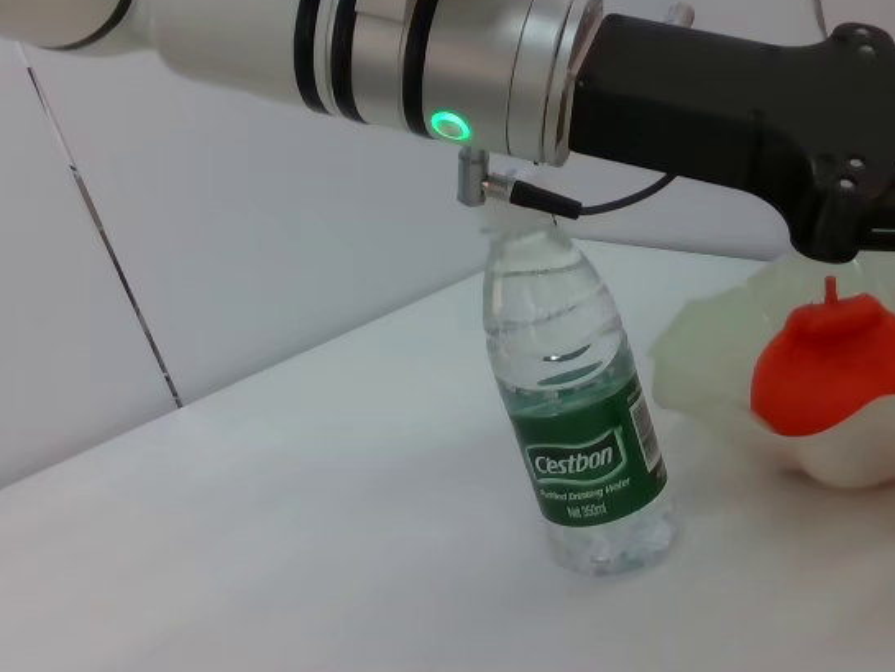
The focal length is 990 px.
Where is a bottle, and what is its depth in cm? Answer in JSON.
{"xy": [560, 352], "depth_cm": 41.2}
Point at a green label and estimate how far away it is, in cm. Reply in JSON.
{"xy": [593, 457], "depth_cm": 41.6}
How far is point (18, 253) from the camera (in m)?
0.814
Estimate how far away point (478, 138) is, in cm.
32.6
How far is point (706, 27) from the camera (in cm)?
74.5
